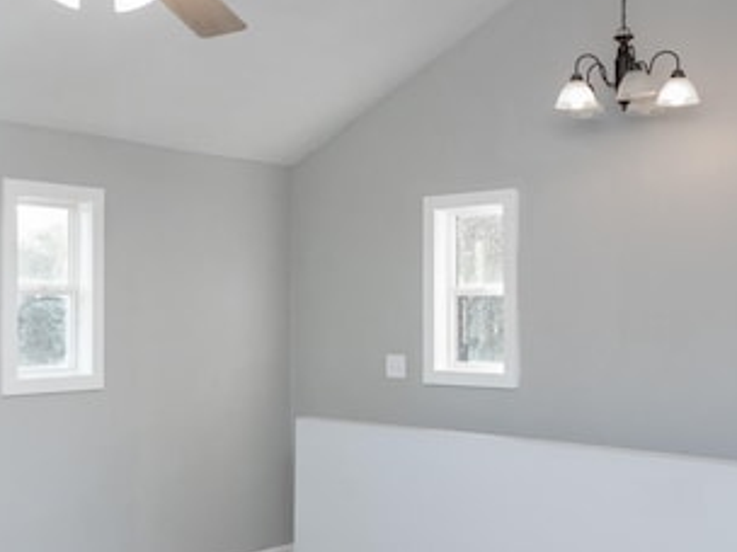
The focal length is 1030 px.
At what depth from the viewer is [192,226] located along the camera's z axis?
565 cm

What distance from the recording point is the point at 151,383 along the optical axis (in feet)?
17.7

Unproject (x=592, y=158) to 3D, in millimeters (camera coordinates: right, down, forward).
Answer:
(1072, -565, 5028)

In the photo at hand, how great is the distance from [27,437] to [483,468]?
7.07 feet

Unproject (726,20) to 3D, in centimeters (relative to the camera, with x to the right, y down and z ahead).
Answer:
(156, -112, 464)

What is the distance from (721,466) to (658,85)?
1.69 meters

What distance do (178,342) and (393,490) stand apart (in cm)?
166

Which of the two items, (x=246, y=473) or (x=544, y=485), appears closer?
(x=544, y=485)

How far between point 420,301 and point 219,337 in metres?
1.16

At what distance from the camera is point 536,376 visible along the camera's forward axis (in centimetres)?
520

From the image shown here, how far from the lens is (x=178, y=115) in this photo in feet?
17.1

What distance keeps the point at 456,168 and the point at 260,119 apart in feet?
3.57

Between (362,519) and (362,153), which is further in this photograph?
(362,153)

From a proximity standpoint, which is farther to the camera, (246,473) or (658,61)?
(246,473)

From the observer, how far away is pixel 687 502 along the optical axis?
367 centimetres

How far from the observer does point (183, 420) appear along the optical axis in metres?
5.55

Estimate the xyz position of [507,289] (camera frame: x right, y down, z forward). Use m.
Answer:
(0.70, 0.07, 5.30)

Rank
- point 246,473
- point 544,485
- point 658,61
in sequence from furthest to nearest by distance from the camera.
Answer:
point 246,473, point 658,61, point 544,485

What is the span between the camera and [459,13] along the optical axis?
5259mm

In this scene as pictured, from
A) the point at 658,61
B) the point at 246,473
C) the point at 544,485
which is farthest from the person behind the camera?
the point at 246,473

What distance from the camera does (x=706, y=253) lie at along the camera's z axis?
15.4 ft

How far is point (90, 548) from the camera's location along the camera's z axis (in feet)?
16.5

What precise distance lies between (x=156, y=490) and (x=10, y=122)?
205 centimetres
